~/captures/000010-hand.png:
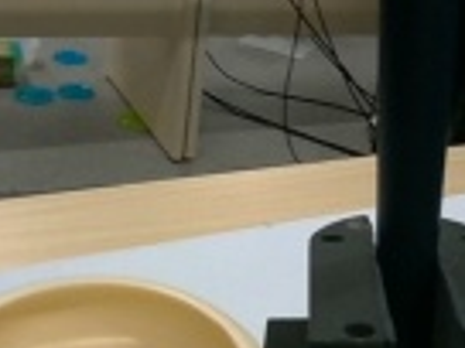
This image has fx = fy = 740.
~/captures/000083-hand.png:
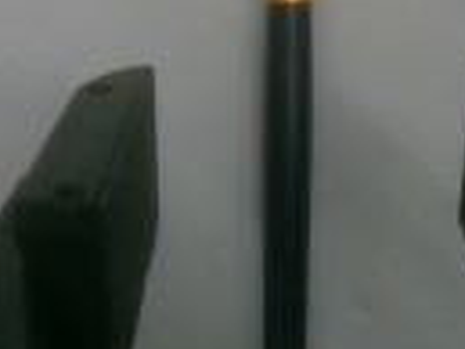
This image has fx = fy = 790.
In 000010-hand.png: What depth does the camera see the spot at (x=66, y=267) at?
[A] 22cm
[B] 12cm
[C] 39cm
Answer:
C
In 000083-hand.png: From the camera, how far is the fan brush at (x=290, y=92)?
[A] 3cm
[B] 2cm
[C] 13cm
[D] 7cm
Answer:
C
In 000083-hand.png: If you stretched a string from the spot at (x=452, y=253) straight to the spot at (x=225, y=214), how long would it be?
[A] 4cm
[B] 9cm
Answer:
A
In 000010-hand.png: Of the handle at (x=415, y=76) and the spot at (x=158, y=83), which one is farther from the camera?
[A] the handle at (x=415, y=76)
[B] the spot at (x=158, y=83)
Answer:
B
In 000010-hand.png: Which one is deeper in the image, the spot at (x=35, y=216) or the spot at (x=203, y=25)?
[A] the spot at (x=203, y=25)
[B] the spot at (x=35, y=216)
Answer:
A
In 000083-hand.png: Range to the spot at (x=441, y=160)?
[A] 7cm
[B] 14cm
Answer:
B
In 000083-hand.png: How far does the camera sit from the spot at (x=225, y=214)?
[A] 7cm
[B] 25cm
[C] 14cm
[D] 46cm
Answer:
C
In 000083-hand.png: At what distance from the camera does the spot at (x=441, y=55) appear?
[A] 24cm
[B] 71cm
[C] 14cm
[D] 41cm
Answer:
C
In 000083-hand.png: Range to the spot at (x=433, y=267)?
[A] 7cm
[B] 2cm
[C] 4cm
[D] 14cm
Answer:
D
